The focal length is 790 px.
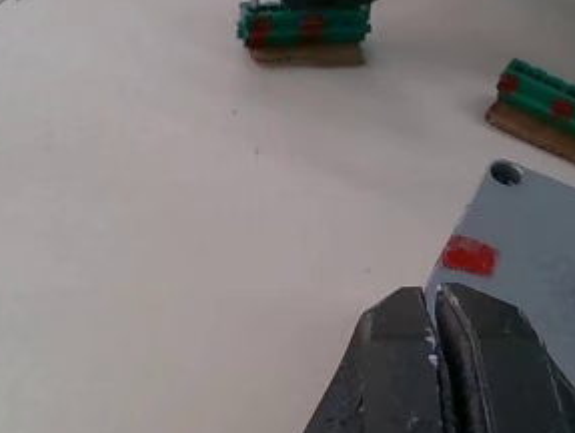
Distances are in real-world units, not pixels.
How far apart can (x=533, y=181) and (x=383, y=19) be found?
0.425ft

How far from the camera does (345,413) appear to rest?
0.225 feet

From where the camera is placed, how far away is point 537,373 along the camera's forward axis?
70 mm

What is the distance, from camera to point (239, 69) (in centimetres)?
26.2

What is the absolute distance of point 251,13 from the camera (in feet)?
0.841

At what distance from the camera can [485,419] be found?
6.5 centimetres

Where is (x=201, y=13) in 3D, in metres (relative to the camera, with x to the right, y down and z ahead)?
(-0.029, -0.071, 0.281)

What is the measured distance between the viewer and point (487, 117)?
250mm

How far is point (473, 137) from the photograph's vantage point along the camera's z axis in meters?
0.249

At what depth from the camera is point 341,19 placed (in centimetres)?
25.9

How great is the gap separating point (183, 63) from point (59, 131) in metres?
0.048

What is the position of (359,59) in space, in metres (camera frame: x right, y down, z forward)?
(0.025, -0.053, 0.265)

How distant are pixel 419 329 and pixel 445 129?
180 mm

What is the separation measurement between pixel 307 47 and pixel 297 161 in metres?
0.050

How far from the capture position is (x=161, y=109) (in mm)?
250

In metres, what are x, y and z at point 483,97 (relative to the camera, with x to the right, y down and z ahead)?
(0.065, -0.040, 0.259)
